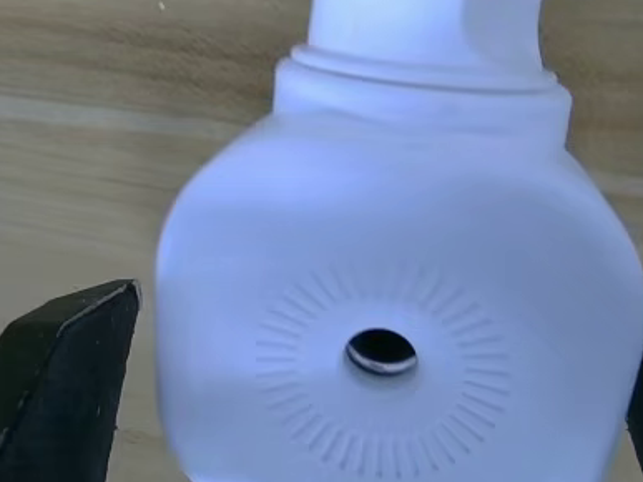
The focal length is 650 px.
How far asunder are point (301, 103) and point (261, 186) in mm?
11

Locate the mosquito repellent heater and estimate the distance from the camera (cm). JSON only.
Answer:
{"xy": [402, 373], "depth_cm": 7.9}

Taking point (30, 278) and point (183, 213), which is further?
point (30, 278)

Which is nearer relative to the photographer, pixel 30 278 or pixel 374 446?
pixel 374 446

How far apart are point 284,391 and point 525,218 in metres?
0.04

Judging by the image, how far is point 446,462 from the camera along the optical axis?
0.08 metres

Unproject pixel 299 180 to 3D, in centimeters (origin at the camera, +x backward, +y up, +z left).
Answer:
(-7.4, 0.7, 0.3)

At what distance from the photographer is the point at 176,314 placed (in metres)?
0.08

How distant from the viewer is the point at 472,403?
0.08 m

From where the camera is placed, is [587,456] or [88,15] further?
[88,15]

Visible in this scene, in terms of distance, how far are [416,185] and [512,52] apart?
0.02 meters

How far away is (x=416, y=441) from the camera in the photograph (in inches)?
3.27

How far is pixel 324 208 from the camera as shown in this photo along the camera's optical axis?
7.3 centimetres

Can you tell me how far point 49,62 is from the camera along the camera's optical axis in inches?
4.55

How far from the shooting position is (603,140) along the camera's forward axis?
0.350 ft

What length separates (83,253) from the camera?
133 millimetres

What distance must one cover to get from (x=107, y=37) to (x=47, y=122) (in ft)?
0.07

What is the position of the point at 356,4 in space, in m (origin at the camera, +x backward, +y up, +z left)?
(-0.074, 0.027, -0.004)
